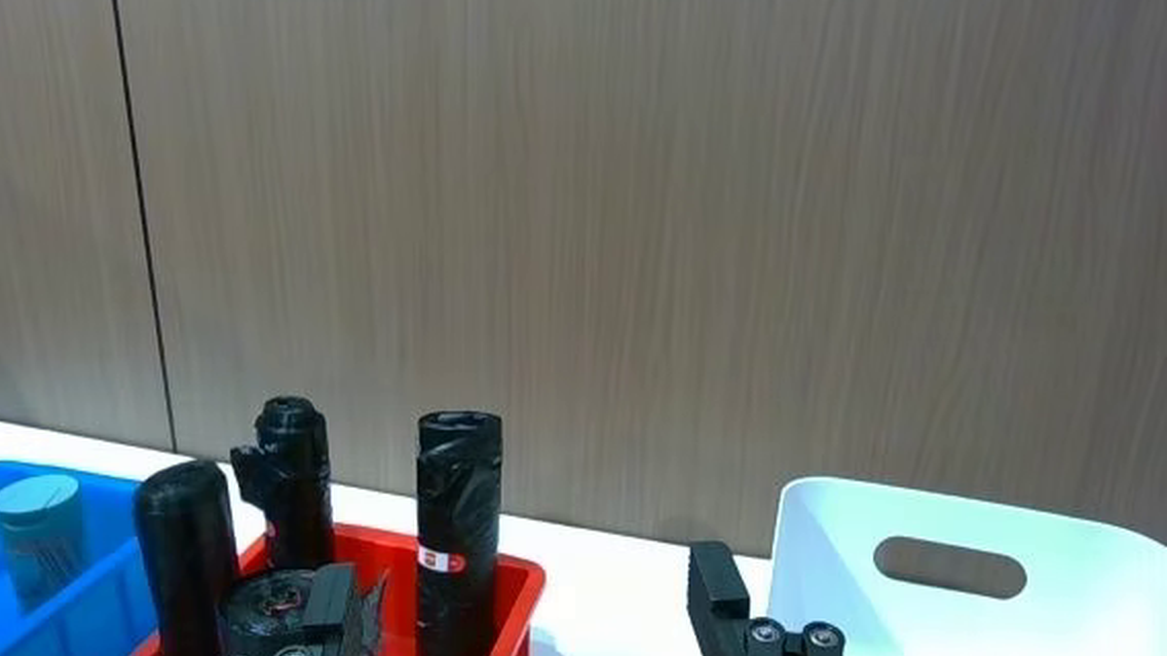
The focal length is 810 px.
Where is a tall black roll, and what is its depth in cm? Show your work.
Pixel: (457, 441)
Edge pixels: (420, 559), (494, 559)
Apparent size = 494 − 420 = 74 px
Physical size ≈ 4.0 cm
Distance = focal length × physical size / apparent size = 810 × 4.0 / 74 = 43.8 cm
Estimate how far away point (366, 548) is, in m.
0.489
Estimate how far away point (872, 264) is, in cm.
51.1
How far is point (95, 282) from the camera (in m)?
0.711
